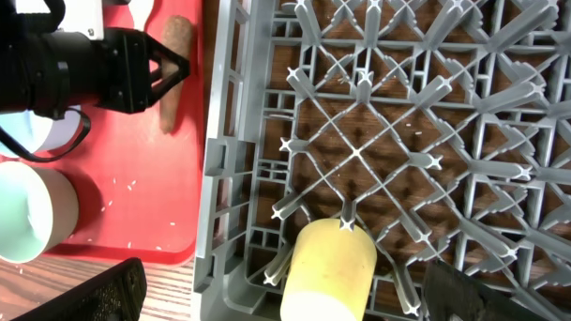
what is distance of the mint bowl at (21, 215) to the camera
Answer in centimetres.
approximately 39.2 cm

The yellow cup at (329, 270) vs the spot at (6, 206): is the first one farther from the camera?
no

Depth reading at the spot at (332, 18) in centimetres?
approximately 29.7 cm

